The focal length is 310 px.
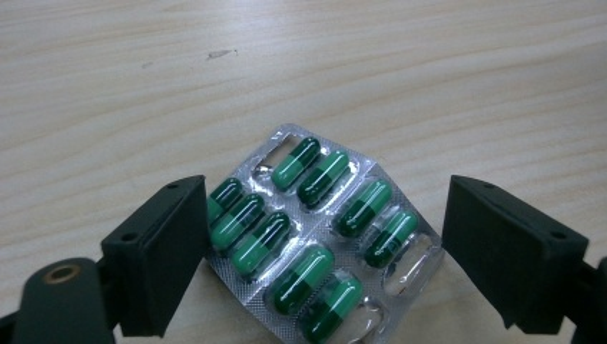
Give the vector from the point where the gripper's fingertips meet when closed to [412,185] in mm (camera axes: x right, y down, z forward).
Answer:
(32, -2, 5)

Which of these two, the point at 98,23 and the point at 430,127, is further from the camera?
the point at 98,23

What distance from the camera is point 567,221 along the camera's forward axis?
113mm

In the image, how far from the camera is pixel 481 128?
5.10 inches

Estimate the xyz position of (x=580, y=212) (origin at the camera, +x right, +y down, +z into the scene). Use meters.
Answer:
(0.103, 0.015, 0.114)

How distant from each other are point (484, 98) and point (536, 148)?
2.9cm

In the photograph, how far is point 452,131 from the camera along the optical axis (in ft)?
0.42

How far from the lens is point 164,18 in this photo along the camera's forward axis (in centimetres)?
15.6

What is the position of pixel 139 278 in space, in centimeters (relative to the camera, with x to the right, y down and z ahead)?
(-3.2, 2.1, 6.1)

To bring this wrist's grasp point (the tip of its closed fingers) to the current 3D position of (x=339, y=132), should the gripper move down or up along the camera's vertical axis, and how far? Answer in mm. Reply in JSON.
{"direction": "up", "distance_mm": 24}

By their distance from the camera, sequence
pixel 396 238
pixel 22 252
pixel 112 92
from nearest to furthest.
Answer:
pixel 396 238
pixel 22 252
pixel 112 92

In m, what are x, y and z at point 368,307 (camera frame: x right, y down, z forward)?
(0.017, 0.036, 0.083)

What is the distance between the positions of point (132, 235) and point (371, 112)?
10.2cm

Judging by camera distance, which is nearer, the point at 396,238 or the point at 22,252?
the point at 396,238

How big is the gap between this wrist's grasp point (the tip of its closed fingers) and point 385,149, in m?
0.03

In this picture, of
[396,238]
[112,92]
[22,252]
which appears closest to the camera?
[396,238]

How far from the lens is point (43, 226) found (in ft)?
0.36

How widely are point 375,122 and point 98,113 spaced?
0.385ft

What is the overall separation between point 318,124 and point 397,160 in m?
0.04

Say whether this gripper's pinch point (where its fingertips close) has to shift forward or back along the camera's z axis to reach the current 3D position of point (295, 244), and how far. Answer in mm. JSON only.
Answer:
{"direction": "back", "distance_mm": 22}

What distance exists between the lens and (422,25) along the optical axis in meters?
0.15

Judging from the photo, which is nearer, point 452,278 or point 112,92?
point 452,278

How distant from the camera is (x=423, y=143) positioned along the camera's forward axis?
0.13 metres

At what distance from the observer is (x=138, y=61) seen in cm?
14.3

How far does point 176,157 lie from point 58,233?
48mm

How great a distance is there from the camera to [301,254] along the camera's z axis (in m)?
0.09

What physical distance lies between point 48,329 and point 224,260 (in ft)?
0.16
